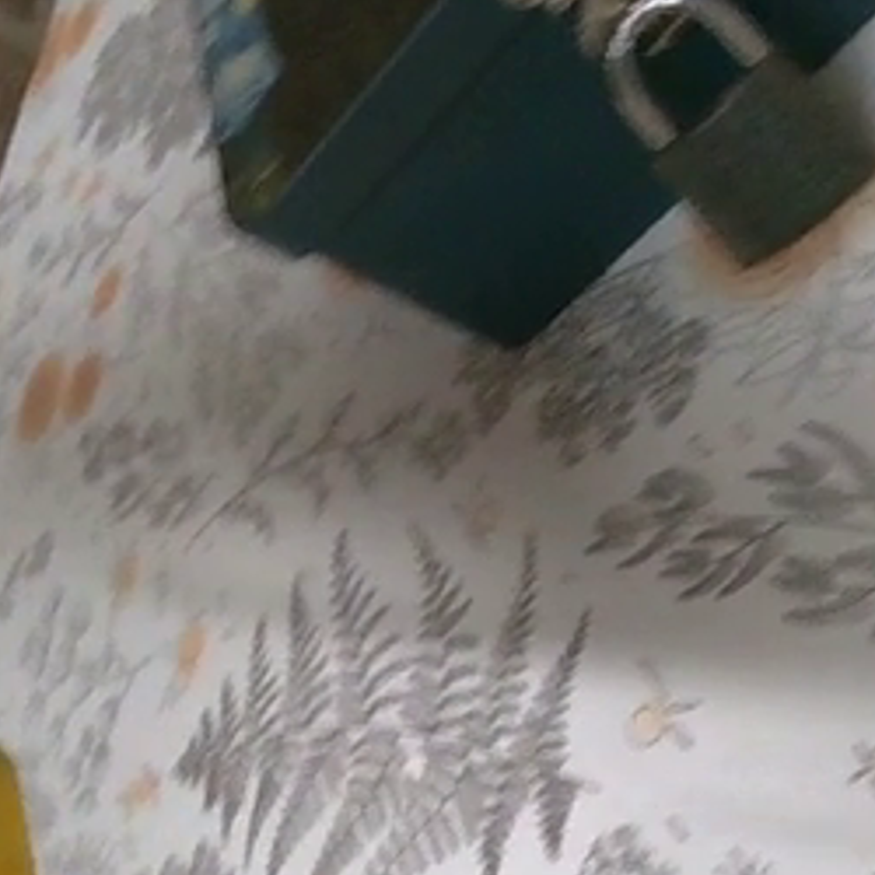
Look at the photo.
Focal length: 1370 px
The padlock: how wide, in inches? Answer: 1.2 inches
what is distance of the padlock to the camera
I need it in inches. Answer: 9.7 inches
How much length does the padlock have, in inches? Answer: 2.0 inches
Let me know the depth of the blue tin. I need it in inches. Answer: 10.2 inches
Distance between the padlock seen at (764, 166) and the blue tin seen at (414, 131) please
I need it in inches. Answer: 2.6 inches
